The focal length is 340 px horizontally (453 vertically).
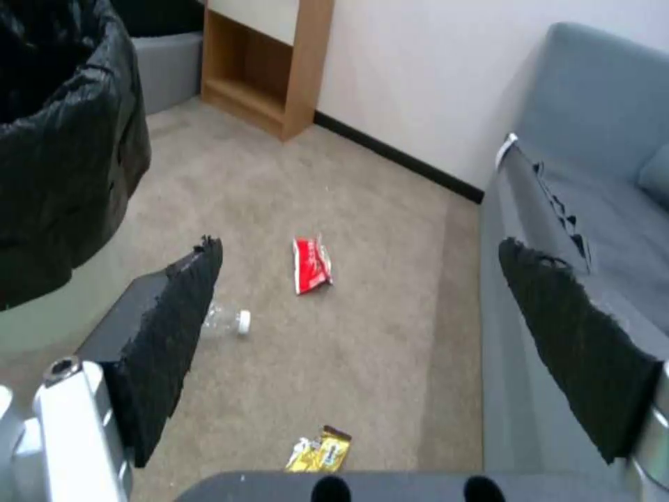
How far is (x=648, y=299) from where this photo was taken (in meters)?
0.447

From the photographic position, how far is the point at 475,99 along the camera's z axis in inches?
55.09

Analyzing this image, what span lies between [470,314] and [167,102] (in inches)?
47.06

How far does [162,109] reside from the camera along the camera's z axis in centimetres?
125.6

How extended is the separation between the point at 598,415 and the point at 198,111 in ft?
4.869

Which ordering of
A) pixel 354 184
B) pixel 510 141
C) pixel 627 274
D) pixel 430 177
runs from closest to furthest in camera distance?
1. pixel 627 274
2. pixel 510 141
3. pixel 354 184
4. pixel 430 177

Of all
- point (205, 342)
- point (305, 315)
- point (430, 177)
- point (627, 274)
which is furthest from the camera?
point (430, 177)

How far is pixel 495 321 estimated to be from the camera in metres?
0.728

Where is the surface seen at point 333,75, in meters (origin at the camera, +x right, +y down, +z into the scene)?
(-0.011, -0.609, 1.562)

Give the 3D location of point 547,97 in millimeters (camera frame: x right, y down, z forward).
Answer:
(746, -407, 1190)

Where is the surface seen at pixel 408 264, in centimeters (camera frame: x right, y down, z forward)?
(21.6, 2.9, 101.8)

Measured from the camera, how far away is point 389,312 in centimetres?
84.0

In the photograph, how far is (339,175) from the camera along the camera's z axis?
51.67 inches

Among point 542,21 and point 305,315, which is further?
point 542,21

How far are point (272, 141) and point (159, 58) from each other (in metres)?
0.443

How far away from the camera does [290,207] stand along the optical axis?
3.424 ft

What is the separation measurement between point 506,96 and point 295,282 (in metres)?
1.090

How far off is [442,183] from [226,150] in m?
0.946

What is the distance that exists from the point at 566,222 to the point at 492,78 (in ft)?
3.058

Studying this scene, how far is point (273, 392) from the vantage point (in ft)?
1.950

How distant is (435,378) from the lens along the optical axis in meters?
0.730

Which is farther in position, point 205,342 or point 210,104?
point 210,104

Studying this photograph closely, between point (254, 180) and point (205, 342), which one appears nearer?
point (205, 342)
